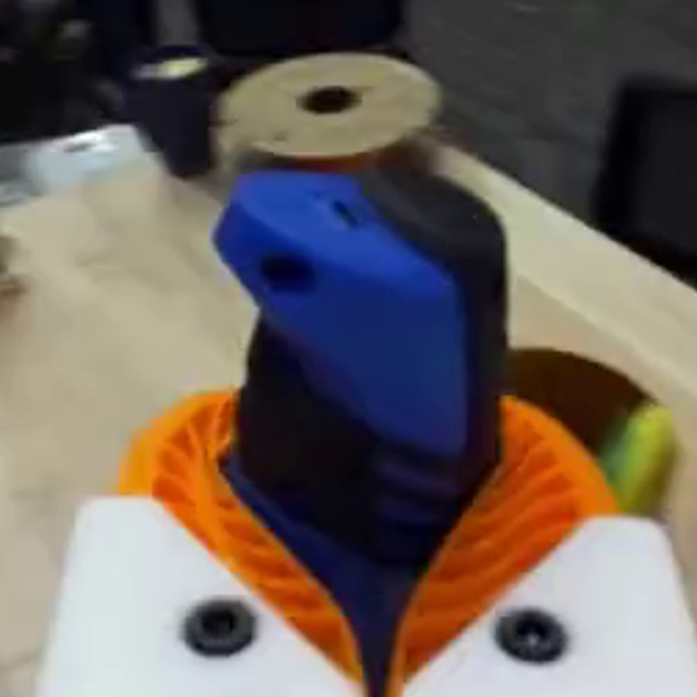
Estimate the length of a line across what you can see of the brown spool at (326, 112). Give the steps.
Actual size ≈ 21.4 cm
Edge pixels: (222, 112), (435, 112)
Apparent size = 435 - 222 = 213 px
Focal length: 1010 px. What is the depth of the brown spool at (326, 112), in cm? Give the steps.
Distance = focal length × actual size / apparent size = 1010 × 21.4 / 213 = 101.5 cm
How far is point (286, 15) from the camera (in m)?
2.083
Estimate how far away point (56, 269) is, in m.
0.913
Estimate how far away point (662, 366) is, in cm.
75.3
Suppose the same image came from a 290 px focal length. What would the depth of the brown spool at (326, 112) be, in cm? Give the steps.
Distance = focal length × actual size / apparent size = 290 × 21.4 / 213 = 29.1 cm
